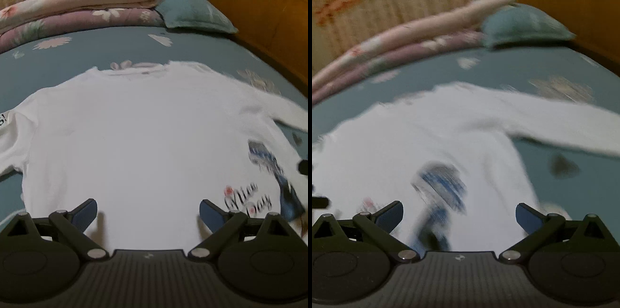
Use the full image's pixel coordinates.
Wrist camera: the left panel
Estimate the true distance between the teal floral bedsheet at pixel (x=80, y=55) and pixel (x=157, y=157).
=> roughly 0.387 meters
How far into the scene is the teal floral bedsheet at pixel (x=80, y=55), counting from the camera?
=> roughly 0.398 meters
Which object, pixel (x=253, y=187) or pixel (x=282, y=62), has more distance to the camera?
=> pixel (x=282, y=62)
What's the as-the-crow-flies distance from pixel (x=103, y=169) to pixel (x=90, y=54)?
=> roughly 0.368 meters
